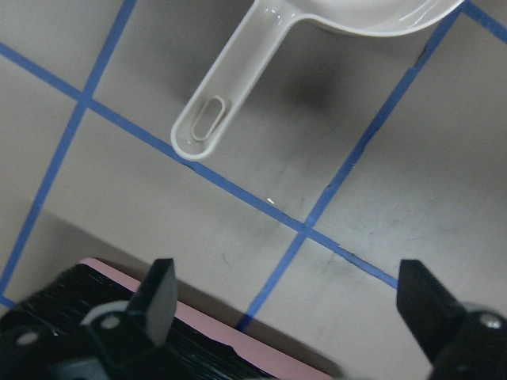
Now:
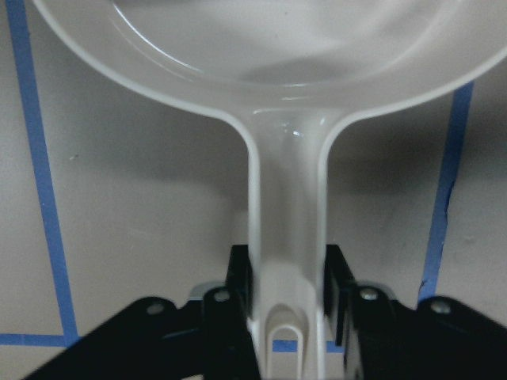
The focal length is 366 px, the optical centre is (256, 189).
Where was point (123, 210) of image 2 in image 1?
[198, 65]
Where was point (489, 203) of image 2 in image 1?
[428, 156]
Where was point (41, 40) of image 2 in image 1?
out of view
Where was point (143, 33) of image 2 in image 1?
out of view
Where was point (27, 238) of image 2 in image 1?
[127, 58]
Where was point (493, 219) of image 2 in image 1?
[427, 167]
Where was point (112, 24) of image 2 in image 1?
out of view
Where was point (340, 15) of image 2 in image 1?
out of view
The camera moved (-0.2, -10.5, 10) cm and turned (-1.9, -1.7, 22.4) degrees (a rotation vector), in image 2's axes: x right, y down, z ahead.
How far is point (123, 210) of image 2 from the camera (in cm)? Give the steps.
Same point in image 1: (198, 65)
Lens distortion: small
With the camera's turn undone = (198, 65) rotated by (1.9, 1.7, -22.4) degrees = (163, 82)
Shift in y = 82 - 210 = -128 px
Pixels from centre = 82 - 189 = -107 px
Depth = (focal length * move down - pixels from centre * move ahead) / shift = (366 * (-10.5) - (-107) * 10) / (-128) = (-3843 - (-1070)) / (-128) = -2773 / (-128) = 21.7 cm
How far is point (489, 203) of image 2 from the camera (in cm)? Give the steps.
Same point in image 1: (428, 156)
Lens distortion: small
With the camera's turn undone = (428, 156) rotated by (1.9, 1.7, -22.4) degrees = (414, 77)
Shift in y = 77 - 203 = -126 px
Pixels from centre = 77 - 189 = -112 px
Depth = (focal length * move down - pixels from centre * move ahead) / shift = (366 * (-10.5) - (-112) * 10) / (-126) = (-3843 - (-1120)) / (-126) = -2723 / (-126) = 21.6 cm
